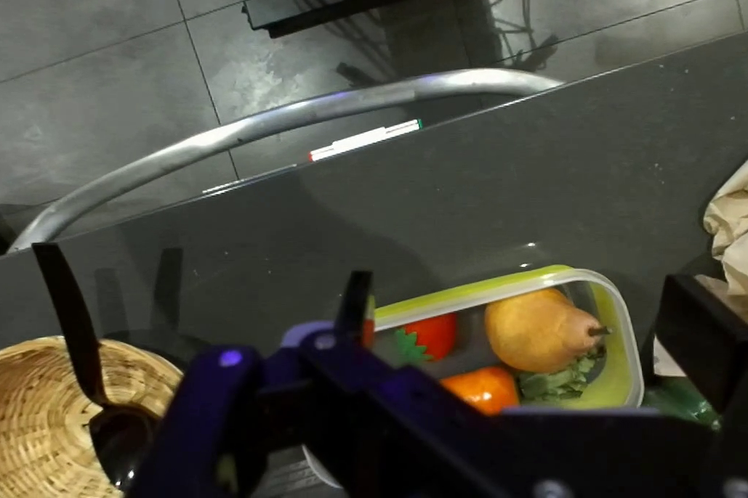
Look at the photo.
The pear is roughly 2.1 inches across.
